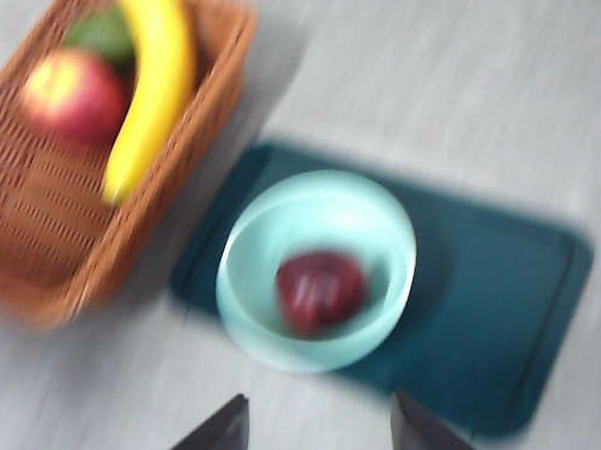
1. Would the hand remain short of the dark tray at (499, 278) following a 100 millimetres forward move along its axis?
Yes.
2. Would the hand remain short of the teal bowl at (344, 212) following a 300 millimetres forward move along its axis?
No.
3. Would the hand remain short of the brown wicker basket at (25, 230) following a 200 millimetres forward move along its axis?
Yes.
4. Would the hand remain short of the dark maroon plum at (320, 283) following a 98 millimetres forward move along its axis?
Yes.
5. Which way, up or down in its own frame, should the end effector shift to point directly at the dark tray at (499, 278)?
down
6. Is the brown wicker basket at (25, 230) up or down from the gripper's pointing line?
down
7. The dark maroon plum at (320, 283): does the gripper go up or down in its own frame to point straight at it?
down
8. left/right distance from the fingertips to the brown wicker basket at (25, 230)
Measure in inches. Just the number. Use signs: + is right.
-9.4
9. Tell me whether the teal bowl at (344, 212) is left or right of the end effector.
right
